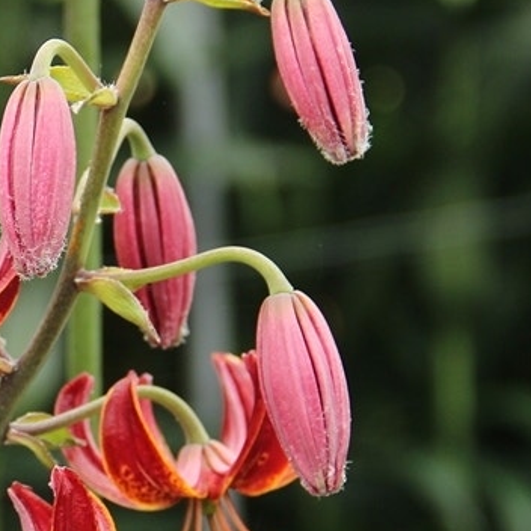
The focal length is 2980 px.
How far from the camera would you say the pink flower bud seen at (305, 389) is? A rough figure will do.
44 cm
Compute the depth of the green flower stem seen at (74, 257) in camera coordinates. A rough figure will do.
45 cm
the camera and the surface at (142, 483) less than 80 cm apart?
yes
Please report the distance between the lens and the surface at (53, 136). A rough figure will do.
44 cm
How far away from the viewer does the surface at (249, 472) sit? A rough figure will do.
48 cm
Not the pixel distance, the real one: how far is the pink flower bud seen at (305, 389) from the green flower stem seen at (74, 257)? A rough figure will do.
4 cm
